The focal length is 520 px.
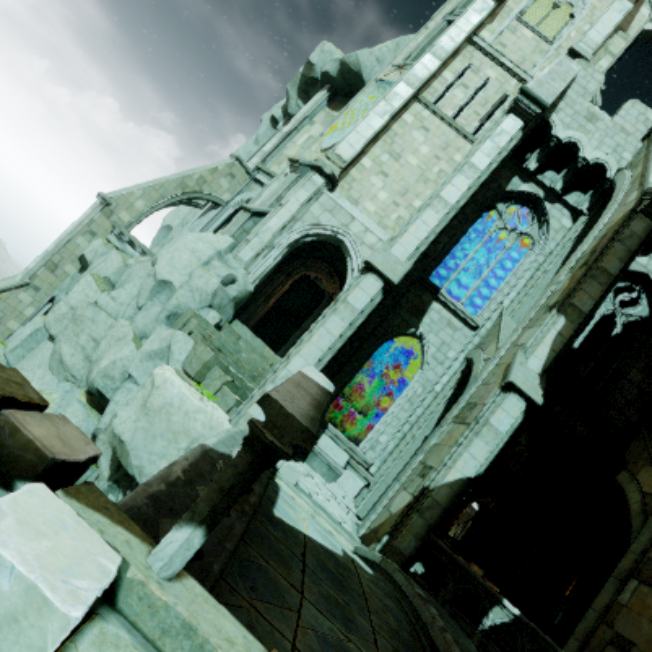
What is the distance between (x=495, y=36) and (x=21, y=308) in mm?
22573

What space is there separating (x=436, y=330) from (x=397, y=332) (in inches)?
54.7

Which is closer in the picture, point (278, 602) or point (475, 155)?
point (278, 602)

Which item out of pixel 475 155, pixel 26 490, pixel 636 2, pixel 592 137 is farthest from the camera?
pixel 636 2

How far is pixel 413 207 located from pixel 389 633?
1568 centimetres

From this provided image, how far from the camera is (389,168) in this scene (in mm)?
19307

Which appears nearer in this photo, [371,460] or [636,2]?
[371,460]

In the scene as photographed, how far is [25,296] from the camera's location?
21768 millimetres

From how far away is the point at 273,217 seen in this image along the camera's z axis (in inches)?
713

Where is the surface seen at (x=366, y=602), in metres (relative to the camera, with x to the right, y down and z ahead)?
(0.45, 3.08, 6.04)

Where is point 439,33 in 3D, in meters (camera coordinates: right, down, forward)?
(4.70, -12.19, 21.04)

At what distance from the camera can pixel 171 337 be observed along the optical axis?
14.5 m

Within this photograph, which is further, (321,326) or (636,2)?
(636,2)

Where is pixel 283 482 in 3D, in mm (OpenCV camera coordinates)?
(-934, 3349, 11475)

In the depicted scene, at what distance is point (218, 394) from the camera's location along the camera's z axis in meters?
14.0

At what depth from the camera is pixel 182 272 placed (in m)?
16.7

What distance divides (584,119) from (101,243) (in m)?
19.0

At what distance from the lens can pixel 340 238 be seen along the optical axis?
18395mm

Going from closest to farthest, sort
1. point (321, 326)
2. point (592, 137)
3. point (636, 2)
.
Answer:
point (321, 326)
point (592, 137)
point (636, 2)

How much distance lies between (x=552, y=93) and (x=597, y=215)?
5.84 metres

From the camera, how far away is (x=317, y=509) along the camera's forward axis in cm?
1145

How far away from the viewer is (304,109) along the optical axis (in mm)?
26593

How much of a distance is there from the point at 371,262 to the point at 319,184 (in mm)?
7367
